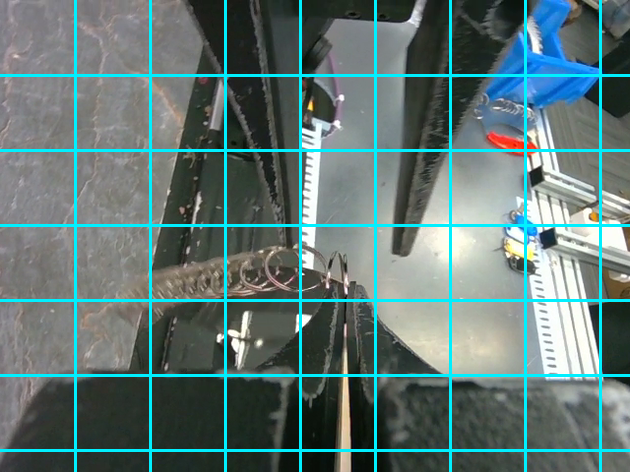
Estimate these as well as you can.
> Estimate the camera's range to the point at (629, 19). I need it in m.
3.078
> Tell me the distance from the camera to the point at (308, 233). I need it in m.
0.468
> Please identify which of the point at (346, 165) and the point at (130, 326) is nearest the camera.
point at (130, 326)
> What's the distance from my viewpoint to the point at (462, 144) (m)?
0.636
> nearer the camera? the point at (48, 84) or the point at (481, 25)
point at (481, 25)
